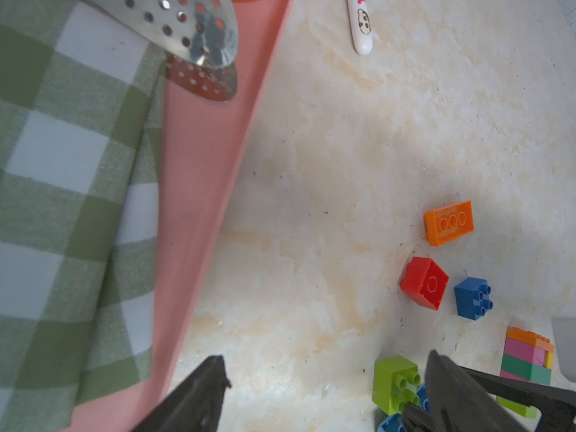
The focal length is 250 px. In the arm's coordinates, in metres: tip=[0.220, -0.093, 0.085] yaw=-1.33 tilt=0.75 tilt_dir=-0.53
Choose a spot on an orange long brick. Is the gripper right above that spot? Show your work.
Orange long brick: pixel (526, 336)
Where the gripper would land: (256, 311)
Error right in the image ≈ 0.328 m
Error up in the image ≈ -0.072 m
Image right, in the arm's axes = (cos(yaw), sin(yaw)) = (cos(-1.33), sin(-1.33)) = (0.238, -0.971)
Image up, in the arm's axes = (-sin(yaw), cos(yaw)) = (0.971, 0.238)
Move = error right · image right + error up · image up = 0.328 · (0.238, -0.971) + (-0.072) · (0.971, 0.238) = (0.008, -0.336) m
New position = tip + move = (0.220, -0.093) + (0.008, -0.336) = (0.228, -0.429) m
Length of the move = √(0.008² + (-0.336)²) = 0.336 m
Lined up (within 0.02 m)? 0.336 ≥ 0.02, so no
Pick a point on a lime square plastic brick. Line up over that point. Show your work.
Lime square plastic brick: pixel (397, 378)
Where the gripper would land: (256, 311)
Error right in the image ≈ 0.101 m
Error up in the image ≈ -0.057 m
Image right, in the arm's axes = (cos(yaw), sin(yaw)) = (cos(-1.33), sin(-1.33)) = (0.238, -0.971)
Image up, in the arm's axes = (-sin(yaw), cos(yaw)) = (0.971, 0.238)
Move = error right · image right + error up · image up = 0.101 · (0.238, -0.971) + (-0.057) · (0.971, 0.238) = (-0.031, -0.112) m
New position = tip + move = (0.220, -0.093) + (-0.031, -0.112) = (0.189, -0.205) m
Length of the move = √((-0.031)² + (-0.112)²) = 0.116 m
Already lined up (within 0.02 m)? 0.116 ≥ 0.02, so no
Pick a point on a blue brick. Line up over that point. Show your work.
Blue brick: pixel (474, 304)
Where the gripper would land: (256, 311)
Error right in the image ≈ 0.215 m
Error up in the image ≈ -0.021 m, after correcting for the viewing angle (in raw pixels, the point is above the landing spot)
Image right, in the arm's axes = (cos(yaw), sin(yaw)) = (cos(-1.33), sin(-1.33)) = (0.238, -0.971)
Image up, in the arm's axes = (-sin(yaw), cos(yaw)) = (0.971, 0.238)
Move = error right · image right + error up · image up = 0.215 · (0.238, -0.971) + (-0.021) · (0.971, 0.238) = (0.031, -0.214) m
New position = tip + move = (0.220, -0.093) + (0.031, -0.214) = (0.251, -0.307) m
Length of the move = √(0.031² + (-0.214)²) = 0.216 m
Already lined up (within 0.02 m)? 0.216 ≥ 0.02, so no
